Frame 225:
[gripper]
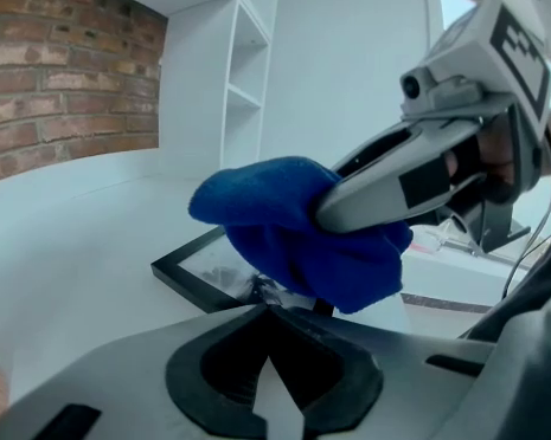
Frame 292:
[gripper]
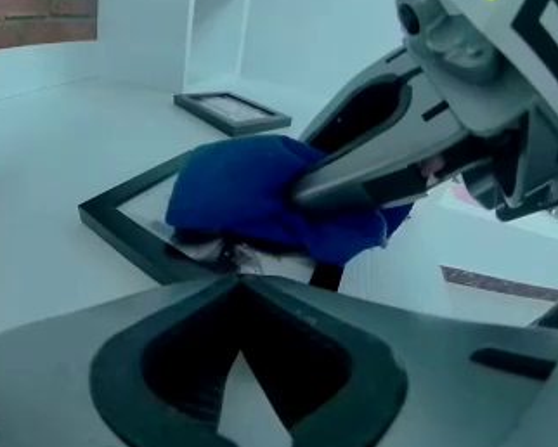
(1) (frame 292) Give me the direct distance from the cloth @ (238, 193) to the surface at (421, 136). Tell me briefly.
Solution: About 92mm.
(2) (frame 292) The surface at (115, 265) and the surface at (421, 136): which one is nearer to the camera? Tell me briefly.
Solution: Should be the surface at (421, 136).
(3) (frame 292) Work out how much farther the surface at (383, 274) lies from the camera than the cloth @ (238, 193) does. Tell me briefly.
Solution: 34mm more distance.
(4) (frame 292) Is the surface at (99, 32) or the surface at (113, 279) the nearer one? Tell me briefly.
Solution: Pretty sure it's the surface at (113, 279).
